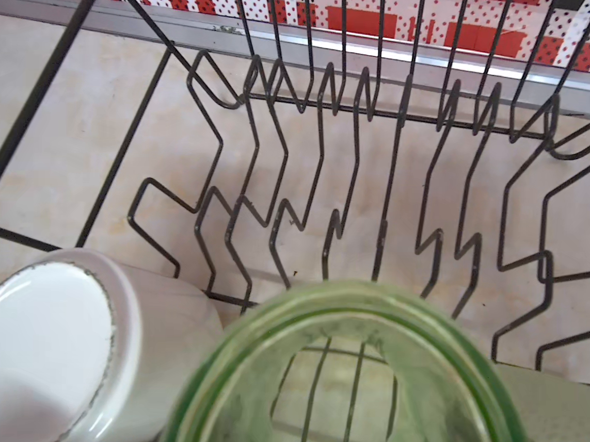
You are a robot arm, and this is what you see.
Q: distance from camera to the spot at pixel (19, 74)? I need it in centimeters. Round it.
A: 36 cm
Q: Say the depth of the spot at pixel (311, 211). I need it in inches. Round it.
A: 10 in
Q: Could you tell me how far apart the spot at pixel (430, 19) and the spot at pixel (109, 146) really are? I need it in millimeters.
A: 301 mm
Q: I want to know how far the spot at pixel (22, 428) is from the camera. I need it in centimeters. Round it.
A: 14 cm
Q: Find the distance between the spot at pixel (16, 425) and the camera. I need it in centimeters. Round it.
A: 14 cm
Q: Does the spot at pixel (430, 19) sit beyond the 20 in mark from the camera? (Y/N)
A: N
